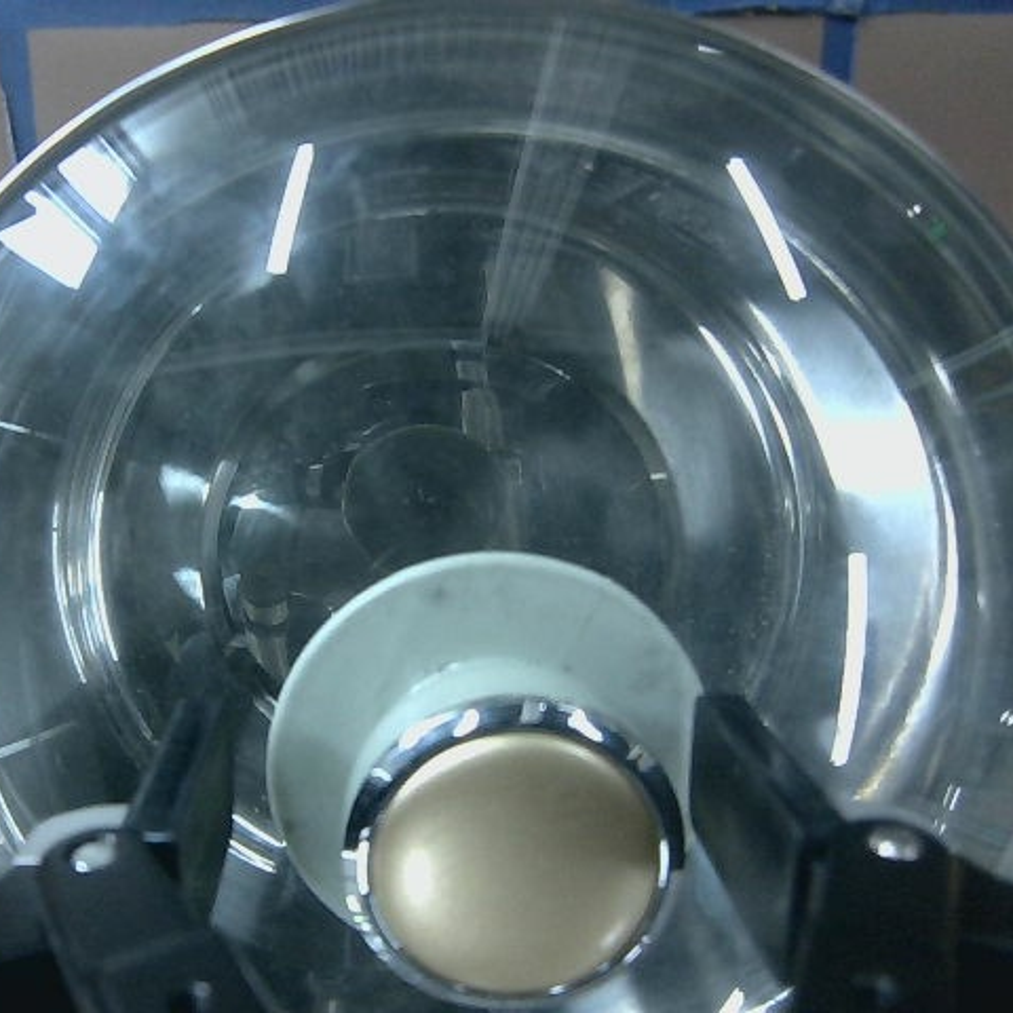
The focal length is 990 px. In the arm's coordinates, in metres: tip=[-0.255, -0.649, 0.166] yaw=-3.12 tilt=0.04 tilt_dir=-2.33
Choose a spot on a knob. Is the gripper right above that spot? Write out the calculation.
Knob: at (515, 853)
Going straight down, the gripper lands at: (461, 742)
Offset right in the image ~ 0.004 m
Offset up in the image ~ 0.002 m
Image right, in the arm's axes = (cos(yaw), sin(yaw)) = (cos(-3.12), sin(-3.12)) = (-1.000, -0.022)
Image up, in the arm's axes = (-sin(yaw), cos(yaw)) = (0.022, -1.000)
Move = offset right * image right + offset up * image up = 0.004 * (-1.000, -0.022) + 0.002 * (0.022, -1.000) = (-0.004, -0.002) m
New position = tip + move = (-0.255, -0.649) + (-0.004, -0.002) = (-0.259, -0.651) m
Length of the move = sqrt((-0.004)**2 + (-0.002)**2) = 0.004 m
Lined up (within 0.02 m)? 0.004 < 0.02, so yes
